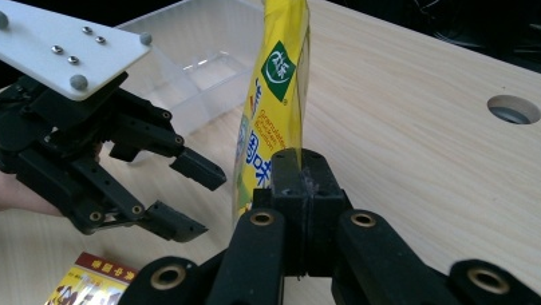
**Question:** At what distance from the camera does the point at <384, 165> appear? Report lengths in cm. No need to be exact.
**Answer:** Roughly 29 cm.

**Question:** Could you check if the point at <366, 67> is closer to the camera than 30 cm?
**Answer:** No.

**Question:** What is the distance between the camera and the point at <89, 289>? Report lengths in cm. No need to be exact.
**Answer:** Roughly 22 cm.

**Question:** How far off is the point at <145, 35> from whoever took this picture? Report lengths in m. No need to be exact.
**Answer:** Roughly 0.16 m.

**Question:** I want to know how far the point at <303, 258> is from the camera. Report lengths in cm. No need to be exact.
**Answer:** Roughly 8 cm.

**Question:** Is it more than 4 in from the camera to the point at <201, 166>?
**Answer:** Yes.

